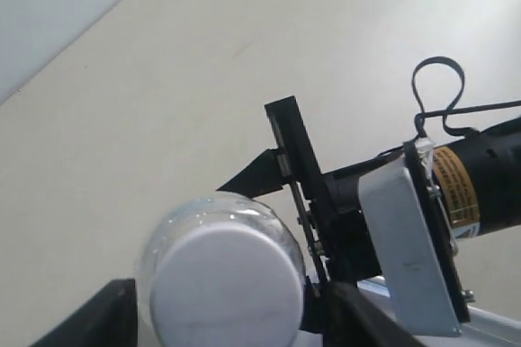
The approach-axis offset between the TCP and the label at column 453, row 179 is 12.2 cm.
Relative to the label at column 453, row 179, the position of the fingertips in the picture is lower.
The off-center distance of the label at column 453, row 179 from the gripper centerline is 11.6 cm to the right.
